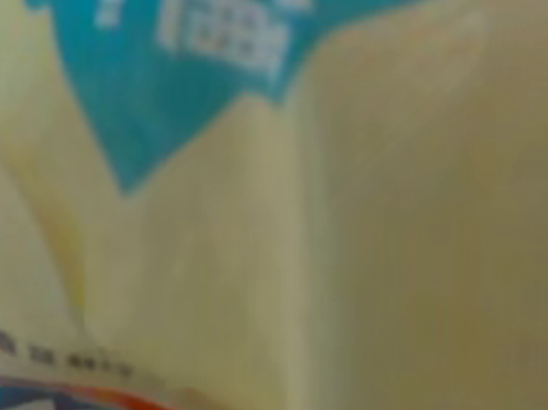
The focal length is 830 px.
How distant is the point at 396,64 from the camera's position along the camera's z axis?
0.05m

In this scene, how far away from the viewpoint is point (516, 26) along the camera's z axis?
53 mm

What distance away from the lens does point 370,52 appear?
54mm

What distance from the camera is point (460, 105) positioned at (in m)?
0.05
